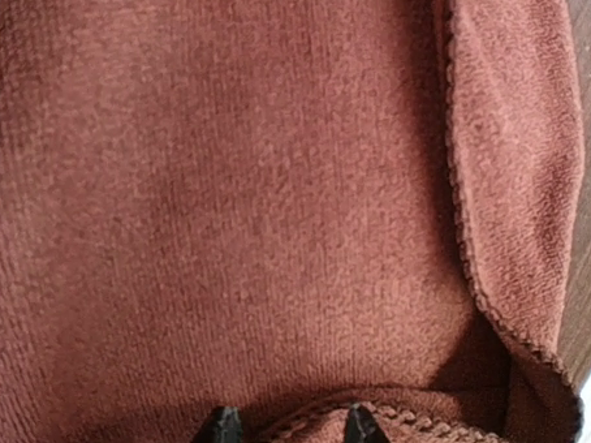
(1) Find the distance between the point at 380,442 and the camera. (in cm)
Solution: 7.8 cm
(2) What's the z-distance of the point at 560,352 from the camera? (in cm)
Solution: 14.3 cm
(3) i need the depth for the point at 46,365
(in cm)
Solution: 7.6 cm
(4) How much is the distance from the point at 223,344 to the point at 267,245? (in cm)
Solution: 2.3 cm
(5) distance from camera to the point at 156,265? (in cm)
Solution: 8.2 cm
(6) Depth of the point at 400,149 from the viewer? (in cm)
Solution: 9.6 cm
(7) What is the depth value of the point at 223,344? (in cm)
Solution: 9.0 cm
